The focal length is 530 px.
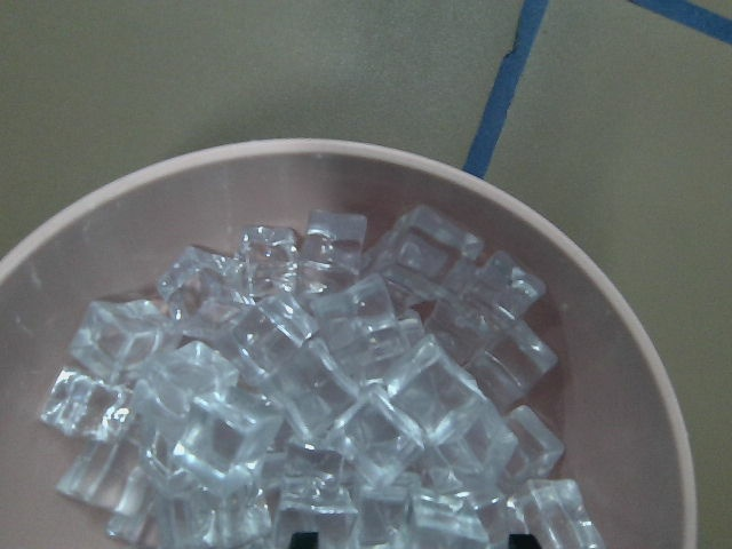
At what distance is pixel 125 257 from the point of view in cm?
15.5

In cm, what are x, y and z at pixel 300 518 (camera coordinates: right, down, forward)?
(-2.2, 7.9, 17.0)

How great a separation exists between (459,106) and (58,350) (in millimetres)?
177

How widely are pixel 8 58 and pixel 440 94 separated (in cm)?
17.8

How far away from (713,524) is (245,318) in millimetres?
234

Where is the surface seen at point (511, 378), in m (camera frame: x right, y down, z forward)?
(0.050, 0.036, 0.183)

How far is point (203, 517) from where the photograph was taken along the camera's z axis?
17.2 centimetres

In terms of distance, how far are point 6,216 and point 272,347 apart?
0.437 ft

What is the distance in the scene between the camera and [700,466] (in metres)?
0.24

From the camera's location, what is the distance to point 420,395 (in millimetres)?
172

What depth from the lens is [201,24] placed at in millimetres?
219

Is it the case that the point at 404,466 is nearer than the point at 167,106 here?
Yes

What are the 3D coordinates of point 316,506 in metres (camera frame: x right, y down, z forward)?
(-0.017, 0.075, 0.170)

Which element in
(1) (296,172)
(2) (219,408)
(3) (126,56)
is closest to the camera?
(1) (296,172)

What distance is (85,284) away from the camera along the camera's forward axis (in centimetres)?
15.2

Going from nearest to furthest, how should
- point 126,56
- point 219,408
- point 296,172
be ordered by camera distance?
1. point 296,172
2. point 219,408
3. point 126,56

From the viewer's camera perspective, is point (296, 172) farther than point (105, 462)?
No

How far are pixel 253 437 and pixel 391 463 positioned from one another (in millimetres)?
45

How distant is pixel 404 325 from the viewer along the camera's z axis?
175 millimetres

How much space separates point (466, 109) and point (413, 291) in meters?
0.10

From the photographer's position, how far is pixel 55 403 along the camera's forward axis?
0.553 ft

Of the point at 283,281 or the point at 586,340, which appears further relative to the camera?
the point at 283,281

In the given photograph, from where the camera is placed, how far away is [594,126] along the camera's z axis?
23.1cm
